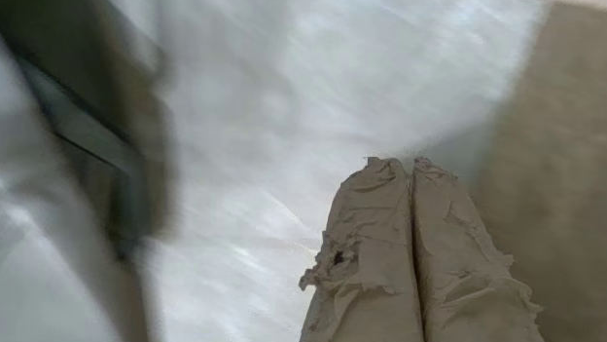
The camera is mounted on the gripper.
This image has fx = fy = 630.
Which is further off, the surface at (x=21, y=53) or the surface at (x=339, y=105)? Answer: The surface at (x=339, y=105)
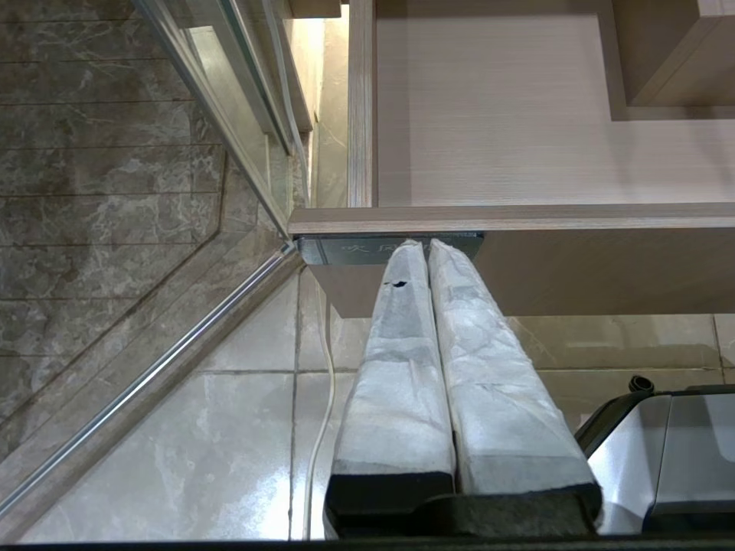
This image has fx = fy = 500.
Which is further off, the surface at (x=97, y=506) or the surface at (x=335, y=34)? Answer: The surface at (x=335, y=34)
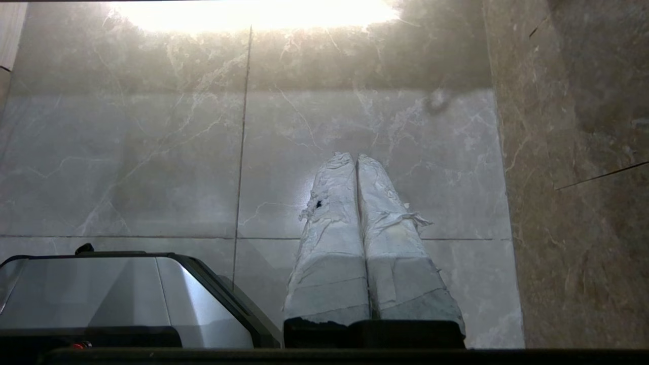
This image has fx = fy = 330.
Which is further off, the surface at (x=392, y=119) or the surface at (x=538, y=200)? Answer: The surface at (x=392, y=119)
